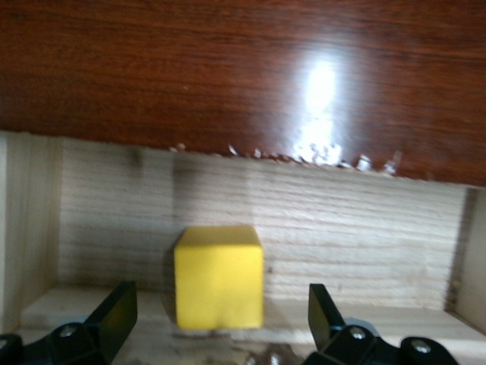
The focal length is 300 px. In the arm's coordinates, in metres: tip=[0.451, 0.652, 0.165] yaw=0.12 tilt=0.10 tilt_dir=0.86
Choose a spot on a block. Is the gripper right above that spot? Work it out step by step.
Block: pixel (219, 274)
Going straight down, the gripper lands at: (225, 289)
Offset right in the picture ≈ -0.004 m
Offset up in the picture ≈ 0.010 m
Picture right, in the arm's axes = (cos(yaw), sin(yaw)) = (cos(0.12), sin(0.12)) = (0.993, 0.120)
Picture up, in the arm's axes = (-sin(yaw), cos(yaw)) = (-0.120, 0.993)
Move = offset right · picture right + offset up · picture up = -0.004 · (0.993, 0.120) + 0.010 · (-0.120, 0.993) = (-0.005, 0.009) m
New position = tip + move = (0.451, 0.652) + (-0.005, 0.009) = (0.446, 0.661) m
Distance to move = √((-0.005)² + 0.009²) = 0.010 m
Lined up (within 0.02 m)? 0.010 < 0.02, so yes
